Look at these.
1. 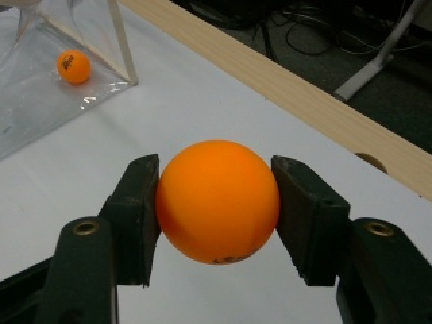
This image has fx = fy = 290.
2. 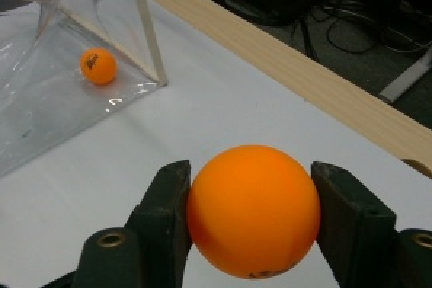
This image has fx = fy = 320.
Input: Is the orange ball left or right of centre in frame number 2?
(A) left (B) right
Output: A
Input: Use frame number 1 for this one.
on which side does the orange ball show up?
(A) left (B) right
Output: A
